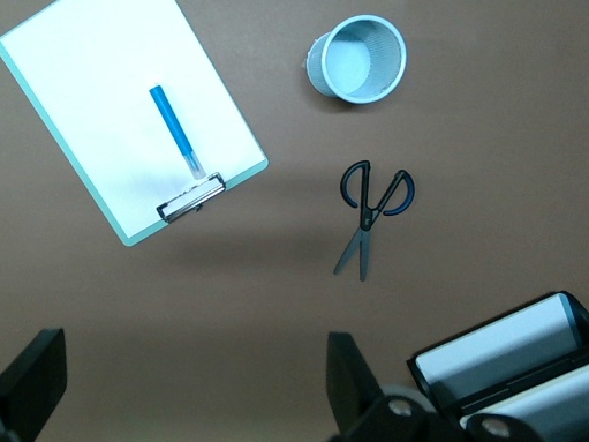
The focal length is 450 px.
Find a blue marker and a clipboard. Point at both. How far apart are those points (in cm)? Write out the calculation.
Blue marker: at (156, 91), depth ~ 55.1 cm
Clipboard: at (87, 58), depth ~ 55.6 cm
Gap in the image plane ~ 9.8 cm
Depth gap = 55.6 - 55.1 = 0.5 cm
Distance = sqrt(gap in the image plane**2 + depth gap**2) = sqrt(9.8**2 + 0.5**2) = 9.8 cm
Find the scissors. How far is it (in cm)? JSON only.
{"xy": [369, 214], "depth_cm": 59.3}
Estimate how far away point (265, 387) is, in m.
0.638
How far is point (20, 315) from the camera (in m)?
0.616
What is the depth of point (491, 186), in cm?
59.1
